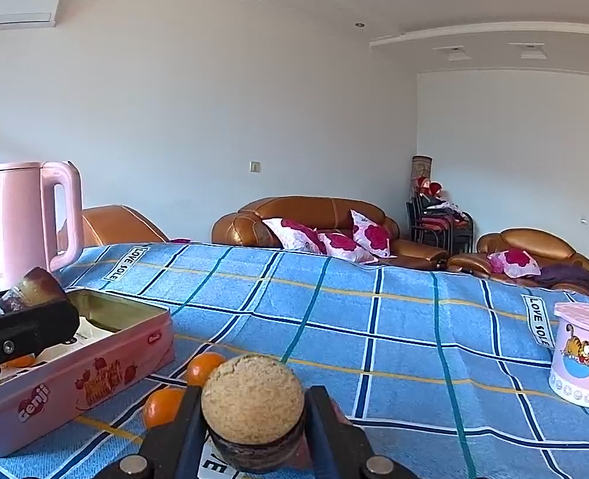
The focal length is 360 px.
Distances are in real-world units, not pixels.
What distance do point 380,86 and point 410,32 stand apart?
794 mm

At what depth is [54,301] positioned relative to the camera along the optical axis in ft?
0.407

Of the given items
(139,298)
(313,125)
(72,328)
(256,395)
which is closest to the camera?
(256,395)

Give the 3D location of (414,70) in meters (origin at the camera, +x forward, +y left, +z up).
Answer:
(4.287, -1.635, 2.314)

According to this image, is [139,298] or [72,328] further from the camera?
[139,298]

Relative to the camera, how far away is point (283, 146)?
3.130 meters

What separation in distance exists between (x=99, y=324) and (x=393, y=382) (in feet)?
1.045

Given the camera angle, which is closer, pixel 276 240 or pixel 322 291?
pixel 322 291

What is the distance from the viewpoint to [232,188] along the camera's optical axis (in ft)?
9.355

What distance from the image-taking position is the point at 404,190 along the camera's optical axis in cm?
438.3

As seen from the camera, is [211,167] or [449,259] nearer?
[211,167]

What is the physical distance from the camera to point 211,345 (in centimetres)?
33.2

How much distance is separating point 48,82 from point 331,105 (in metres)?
2.546

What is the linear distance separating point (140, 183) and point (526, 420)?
2.533 m

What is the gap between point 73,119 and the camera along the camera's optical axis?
1.964 m

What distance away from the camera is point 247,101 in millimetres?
2841

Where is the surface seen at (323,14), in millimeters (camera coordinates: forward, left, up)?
(3201, -363, 2356)

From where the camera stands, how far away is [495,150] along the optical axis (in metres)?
3.691

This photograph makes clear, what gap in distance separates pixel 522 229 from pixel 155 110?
3.608 meters

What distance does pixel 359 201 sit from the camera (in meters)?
3.567

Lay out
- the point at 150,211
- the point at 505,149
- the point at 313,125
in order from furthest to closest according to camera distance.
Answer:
the point at 505,149 > the point at 313,125 > the point at 150,211

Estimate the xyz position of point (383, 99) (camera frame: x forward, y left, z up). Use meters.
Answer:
(3.976, -1.078, 1.690)

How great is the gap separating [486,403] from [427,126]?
469.4cm
